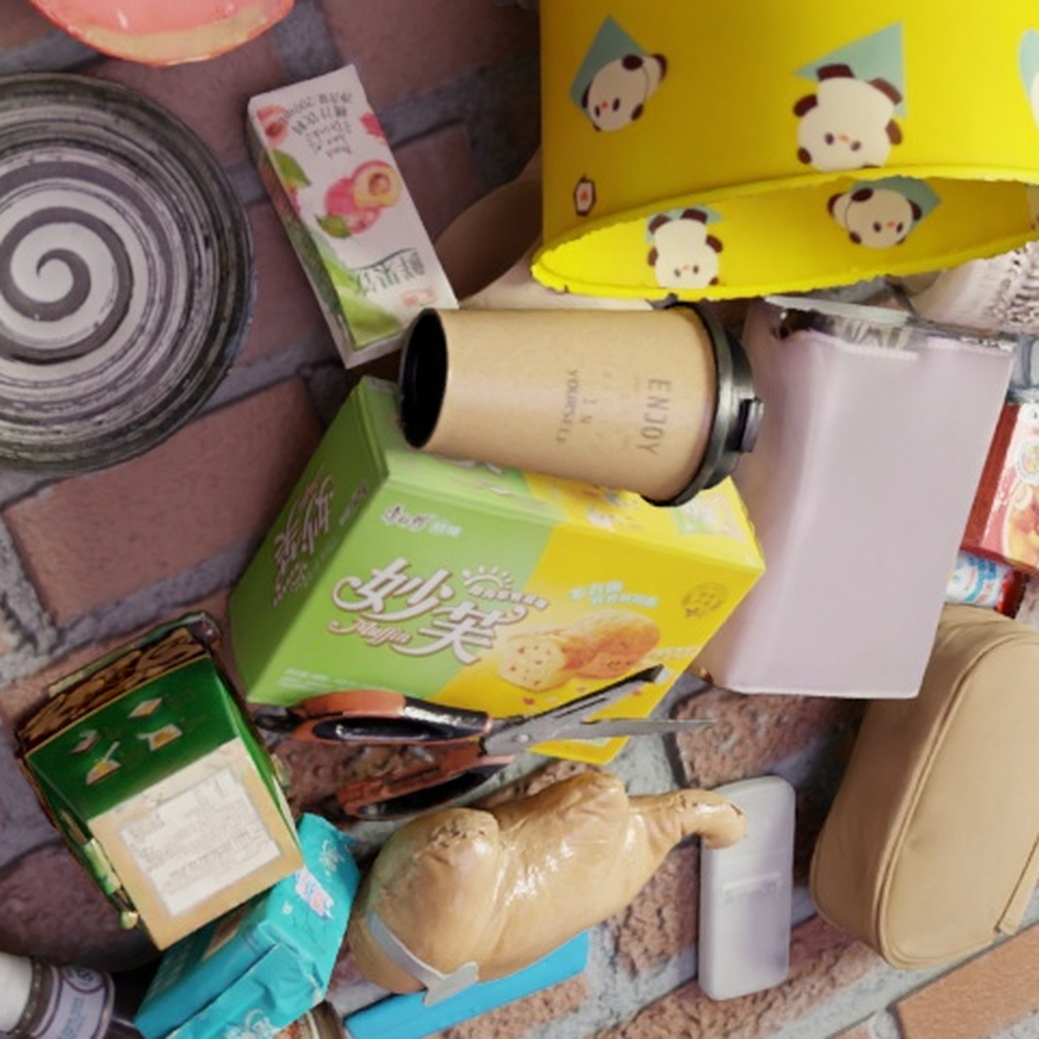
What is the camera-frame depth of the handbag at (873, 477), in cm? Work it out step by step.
Edges: (878, 322), (822, 698)
Physical span parallel to the image plane ≈ 19.6 cm
Span in pixels = √((878 − 822)² + (698 − 322)²) = 380 px
Focal length ≈ 1980 px
Distance = focal length × physical span ÷ span in pixels = 1980 × 19.6 ÷ 380 = 102.1 cm
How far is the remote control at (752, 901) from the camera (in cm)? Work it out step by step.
Edges: (749, 779), (740, 997)
Physical span parallel to the image plane ≈ 12.6 cm
Span in pixels = √((749 − 740)² + (997 − 779)²) = 218 px
Distance = focal length × physical span ÷ span in pixels = 1980 × 12.6 ÷ 218 = 114.4 cm
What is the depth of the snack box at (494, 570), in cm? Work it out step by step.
Edges: (237, 577), (761, 574)
Physical span parallel to the image plane ≈ 25.0 cm
Span in pixels = √((761 − 237)² + (577 − 574)²) = 524 px
Distance = focal length × physical span ÷ span in pixels = 1980 × 25.0 ÷ 524 = 94.5 cm
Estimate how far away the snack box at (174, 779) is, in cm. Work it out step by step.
Edges: (95, 662), (229, 912)
Physical span parallel to the image plane ≈ 13.3 cm
Span in pixels = √((229 − 95)² + (912 − 662)²) = 284 px
Distance = focal length × physical span ÷ span in pixels = 1980 × 13.3 ÷ 284 = 92.7 cm
